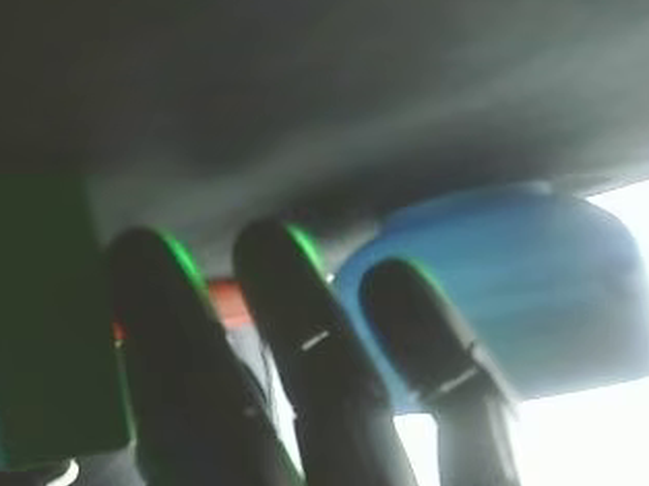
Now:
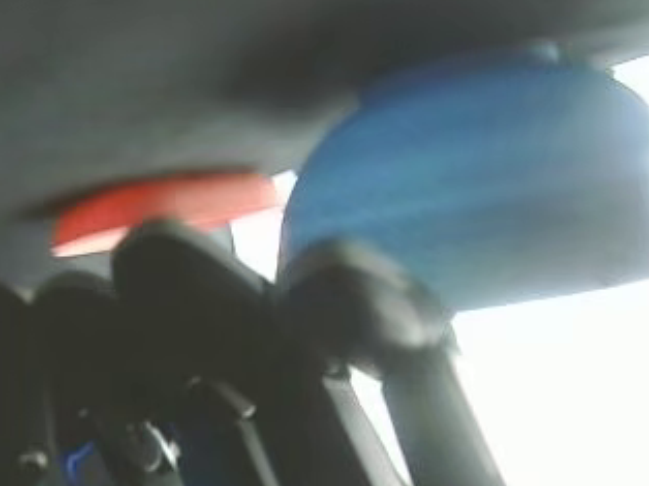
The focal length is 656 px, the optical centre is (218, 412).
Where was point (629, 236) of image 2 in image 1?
[619, 341]
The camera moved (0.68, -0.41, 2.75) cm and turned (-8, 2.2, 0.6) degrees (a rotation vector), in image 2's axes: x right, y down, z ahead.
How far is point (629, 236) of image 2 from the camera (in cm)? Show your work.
Match in image 1: (619, 341)
Lens distortion: too large to triangulate
Depth by eye ~ 17.3 cm
